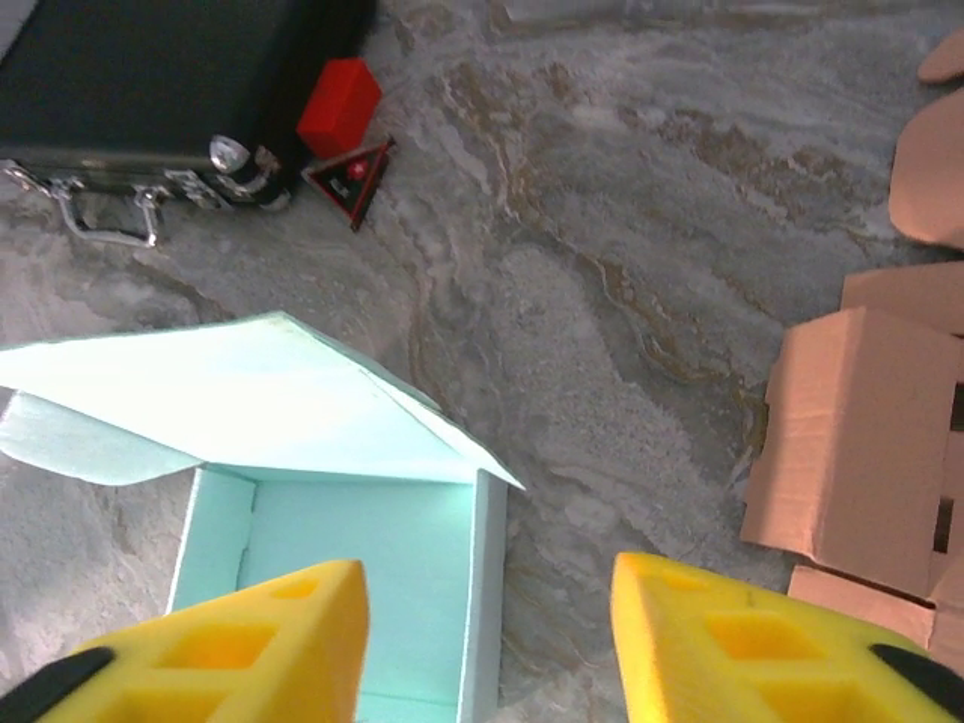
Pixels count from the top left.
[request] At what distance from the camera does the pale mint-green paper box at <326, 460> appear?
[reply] ~27.1 centimeters
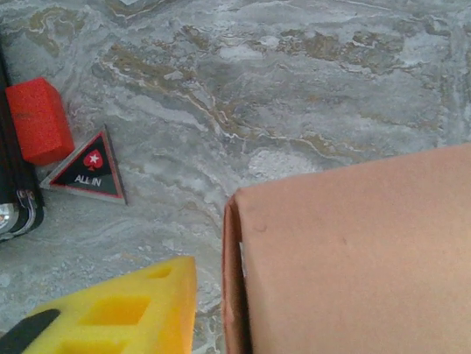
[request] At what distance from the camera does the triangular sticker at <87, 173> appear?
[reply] ~27.3 centimeters
